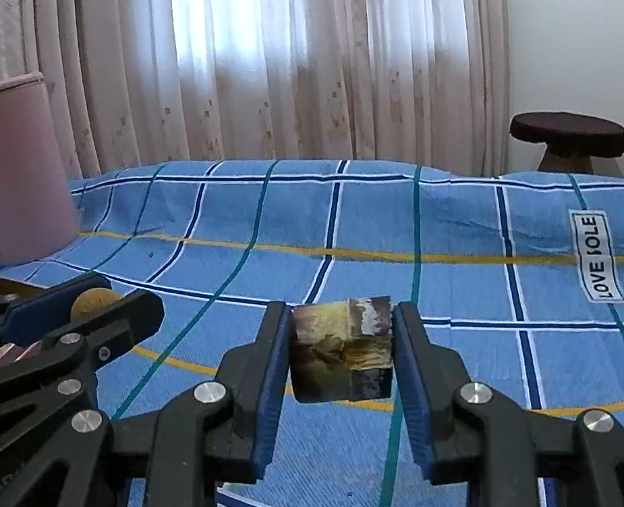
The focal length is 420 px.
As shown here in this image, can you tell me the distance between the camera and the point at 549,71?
1943mm

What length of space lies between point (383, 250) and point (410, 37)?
1582 mm

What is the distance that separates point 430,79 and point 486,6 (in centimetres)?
65.2

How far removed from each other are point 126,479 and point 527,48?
8.577ft

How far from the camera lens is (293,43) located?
1.276m

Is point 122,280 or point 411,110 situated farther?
point 411,110

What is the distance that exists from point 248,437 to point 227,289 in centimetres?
27.2

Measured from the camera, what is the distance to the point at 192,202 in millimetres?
443

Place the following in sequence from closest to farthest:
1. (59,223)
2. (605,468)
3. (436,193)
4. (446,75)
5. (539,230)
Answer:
1. (605,468)
2. (539,230)
3. (436,193)
4. (59,223)
5. (446,75)

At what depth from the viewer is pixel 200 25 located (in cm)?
106.7

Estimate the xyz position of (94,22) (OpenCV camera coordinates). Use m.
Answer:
(-0.588, -0.585, 0.857)

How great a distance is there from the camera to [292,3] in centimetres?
121.7

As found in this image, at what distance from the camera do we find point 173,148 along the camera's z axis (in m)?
1.109

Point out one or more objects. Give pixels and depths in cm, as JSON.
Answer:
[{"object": "white label reading LOVE", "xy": [597, 259], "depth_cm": 28.7}]

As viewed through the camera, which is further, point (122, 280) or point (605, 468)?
point (122, 280)

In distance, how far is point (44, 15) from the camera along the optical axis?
29.21 inches

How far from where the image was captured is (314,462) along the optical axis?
7.32 inches

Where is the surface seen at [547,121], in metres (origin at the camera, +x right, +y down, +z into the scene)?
(1.167, -0.634, 1.736)
